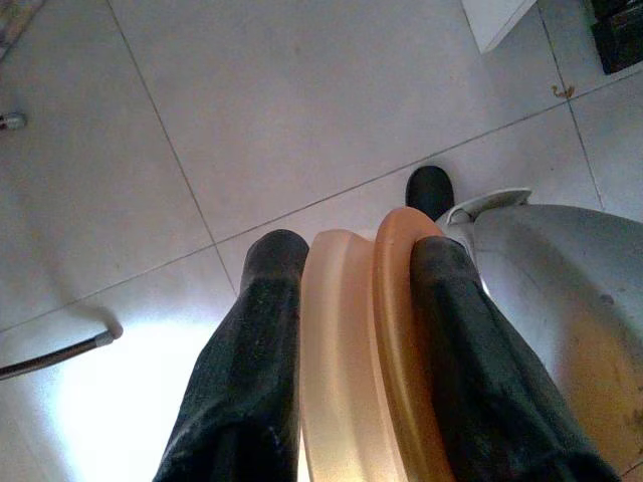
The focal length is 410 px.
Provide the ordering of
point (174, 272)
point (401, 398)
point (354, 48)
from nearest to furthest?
1. point (401, 398)
2. point (354, 48)
3. point (174, 272)

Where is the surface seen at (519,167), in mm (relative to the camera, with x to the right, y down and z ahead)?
(271, -100, 564)

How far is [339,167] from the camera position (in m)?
0.59

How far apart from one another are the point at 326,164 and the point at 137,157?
0.31 metres

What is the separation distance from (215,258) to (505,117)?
477mm

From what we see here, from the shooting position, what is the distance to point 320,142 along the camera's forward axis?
59.3 centimetres

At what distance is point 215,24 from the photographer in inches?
23.53

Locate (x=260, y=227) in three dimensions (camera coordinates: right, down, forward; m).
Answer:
(-0.101, -0.019, 0.637)

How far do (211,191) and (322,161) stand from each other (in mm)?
184

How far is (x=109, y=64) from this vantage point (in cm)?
64.4

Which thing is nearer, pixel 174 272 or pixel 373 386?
pixel 373 386

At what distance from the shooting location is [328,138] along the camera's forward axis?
59.0 centimetres

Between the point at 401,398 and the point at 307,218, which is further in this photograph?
the point at 307,218

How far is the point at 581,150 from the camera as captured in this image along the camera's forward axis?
1.827 ft

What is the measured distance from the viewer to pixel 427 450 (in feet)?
0.22

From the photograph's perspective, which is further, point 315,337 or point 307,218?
point 307,218

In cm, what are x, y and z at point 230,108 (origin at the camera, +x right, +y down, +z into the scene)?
(-14.3, -19.8, 61.5)

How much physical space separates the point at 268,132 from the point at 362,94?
0.15 metres

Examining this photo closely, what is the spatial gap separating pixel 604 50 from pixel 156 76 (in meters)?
0.64

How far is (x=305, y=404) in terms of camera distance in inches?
3.06

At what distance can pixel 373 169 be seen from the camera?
0.58 meters

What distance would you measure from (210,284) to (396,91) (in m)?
0.41

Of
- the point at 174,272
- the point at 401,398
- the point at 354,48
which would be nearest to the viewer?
the point at 401,398
